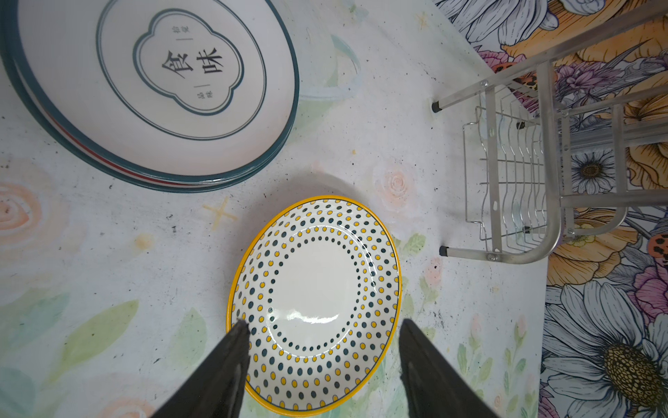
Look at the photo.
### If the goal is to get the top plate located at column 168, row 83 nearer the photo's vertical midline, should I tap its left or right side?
left

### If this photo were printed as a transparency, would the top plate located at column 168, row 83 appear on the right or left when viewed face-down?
right

